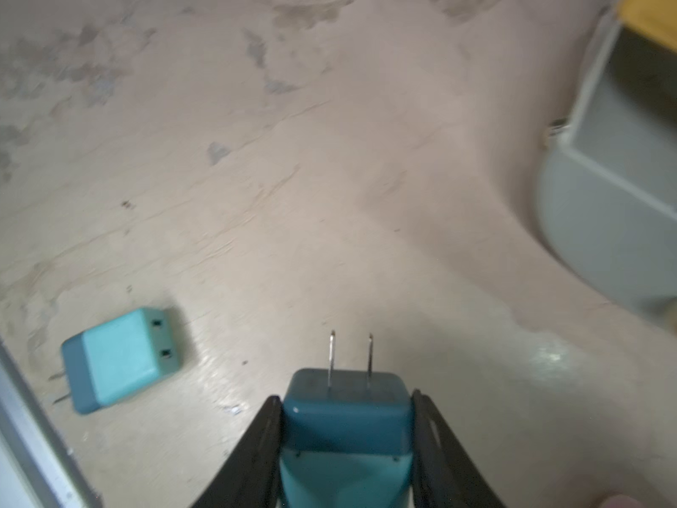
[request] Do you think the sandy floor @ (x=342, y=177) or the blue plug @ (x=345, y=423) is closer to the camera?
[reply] the blue plug
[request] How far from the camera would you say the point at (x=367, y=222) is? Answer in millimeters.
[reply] 208 millimeters
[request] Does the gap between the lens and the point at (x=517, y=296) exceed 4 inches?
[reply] yes
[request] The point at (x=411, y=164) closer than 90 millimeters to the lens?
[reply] no
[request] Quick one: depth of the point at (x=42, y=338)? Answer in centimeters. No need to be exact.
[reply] 19 centimeters
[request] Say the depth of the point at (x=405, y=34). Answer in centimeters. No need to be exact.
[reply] 25 centimeters
